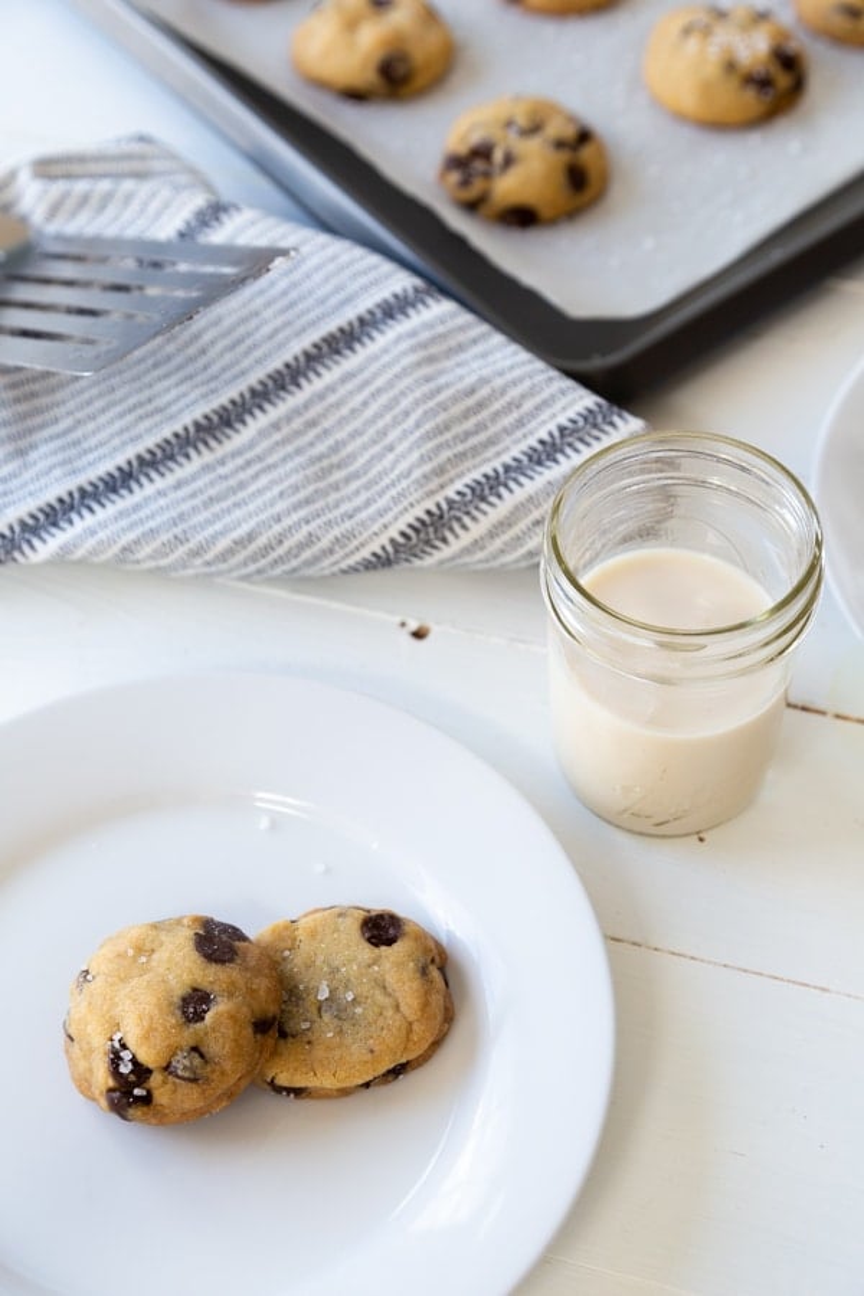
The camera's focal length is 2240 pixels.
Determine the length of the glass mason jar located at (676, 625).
About 0.108 meters, I think.

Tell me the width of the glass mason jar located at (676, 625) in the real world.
The glass mason jar located at (676, 625): about 0.068 meters.

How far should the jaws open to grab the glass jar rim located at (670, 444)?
0.068 meters wide.

